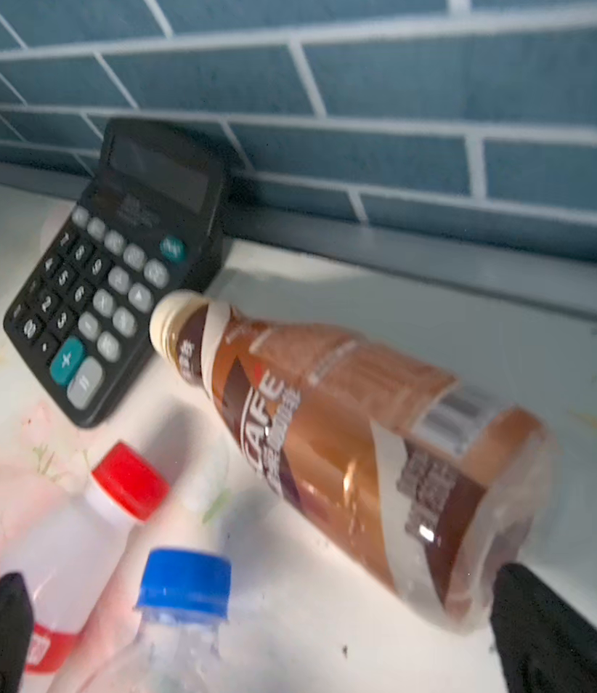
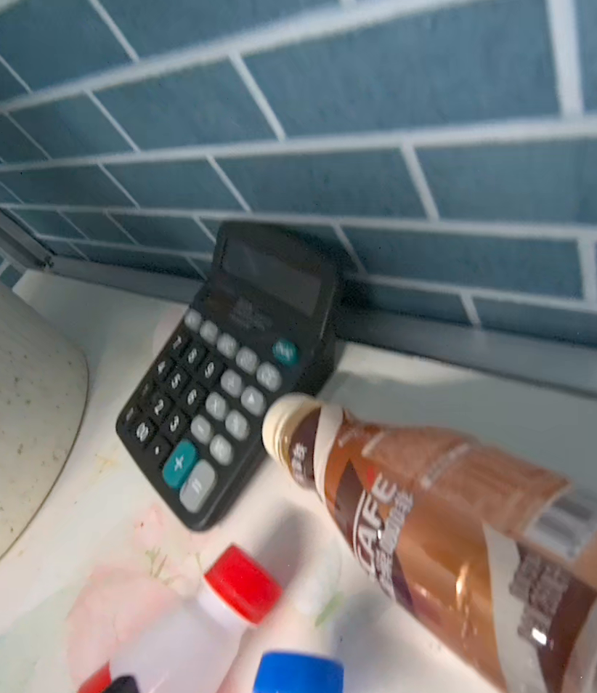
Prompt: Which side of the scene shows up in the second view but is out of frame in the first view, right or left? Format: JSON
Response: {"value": "left"}

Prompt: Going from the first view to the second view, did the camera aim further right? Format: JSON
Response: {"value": "no"}

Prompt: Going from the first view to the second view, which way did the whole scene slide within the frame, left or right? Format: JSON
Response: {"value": "right"}

